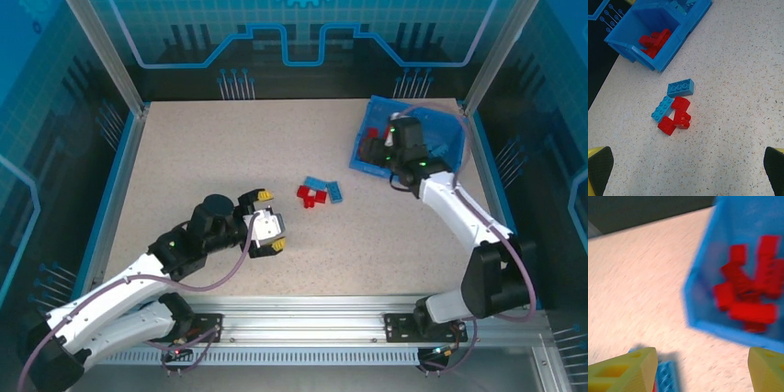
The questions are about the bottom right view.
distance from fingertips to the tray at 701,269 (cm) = 15
